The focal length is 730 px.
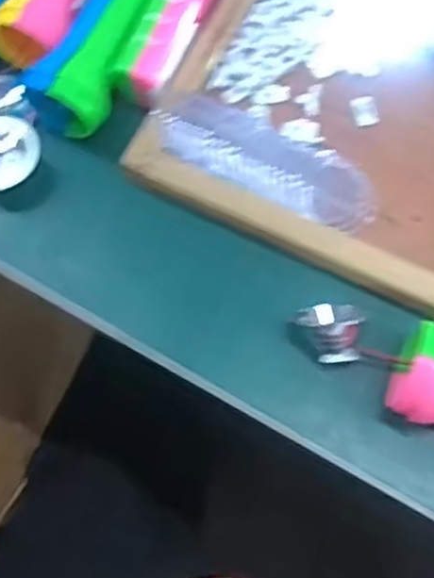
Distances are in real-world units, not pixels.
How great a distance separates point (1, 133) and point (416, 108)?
26.3 centimetres

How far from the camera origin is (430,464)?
399 mm

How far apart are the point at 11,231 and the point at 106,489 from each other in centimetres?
28.3

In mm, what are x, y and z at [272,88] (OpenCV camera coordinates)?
(36, -131, 460)

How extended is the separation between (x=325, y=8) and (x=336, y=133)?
0.325 feet

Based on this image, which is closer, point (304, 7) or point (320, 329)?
point (320, 329)

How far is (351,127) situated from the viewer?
17.96 inches

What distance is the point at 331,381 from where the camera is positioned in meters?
0.42

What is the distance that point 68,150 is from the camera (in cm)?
46.0

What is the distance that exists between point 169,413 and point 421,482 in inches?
18.27

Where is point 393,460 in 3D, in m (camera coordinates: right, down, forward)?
(0.094, 0.089, 0.402)

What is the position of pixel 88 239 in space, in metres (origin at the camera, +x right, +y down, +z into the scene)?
(-0.081, -0.032, 0.458)

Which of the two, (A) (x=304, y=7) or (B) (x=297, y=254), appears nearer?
(B) (x=297, y=254)

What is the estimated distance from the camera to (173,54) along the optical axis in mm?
451

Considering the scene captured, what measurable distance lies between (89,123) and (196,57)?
0.273 feet

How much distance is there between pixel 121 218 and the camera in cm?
45.8

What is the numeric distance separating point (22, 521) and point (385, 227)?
47.3 cm

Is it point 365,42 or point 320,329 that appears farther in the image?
point 365,42

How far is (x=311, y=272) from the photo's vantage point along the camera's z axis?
43.5cm

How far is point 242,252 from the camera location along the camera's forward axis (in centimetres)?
44.3

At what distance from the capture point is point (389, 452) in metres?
0.40
